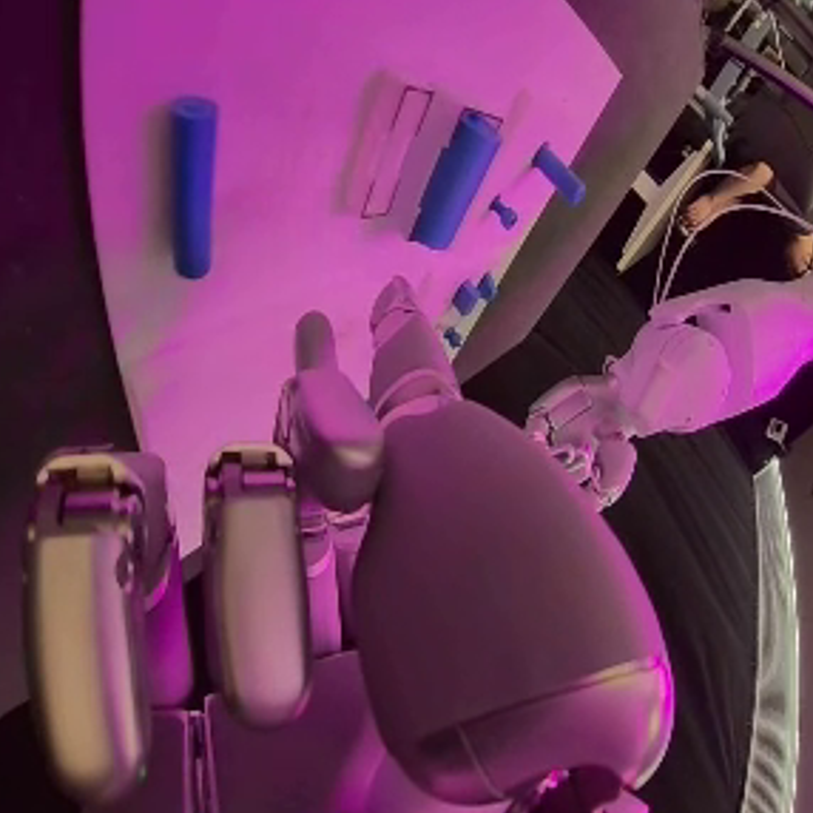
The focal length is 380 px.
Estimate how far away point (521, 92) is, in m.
0.197
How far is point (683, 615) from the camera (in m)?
1.186
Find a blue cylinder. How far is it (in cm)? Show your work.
Location: (191, 186)
Edges: (193, 98), (193, 277)
Apparent span = 277 - 98 = 179 px
True span ≈ 5.0 cm
Distance = focal length × true span / apparent span = 380 × 5.0 / 179 = 10.6 cm
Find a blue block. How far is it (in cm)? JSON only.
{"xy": [453, 177], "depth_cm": 17.5}
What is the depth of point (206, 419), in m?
0.207
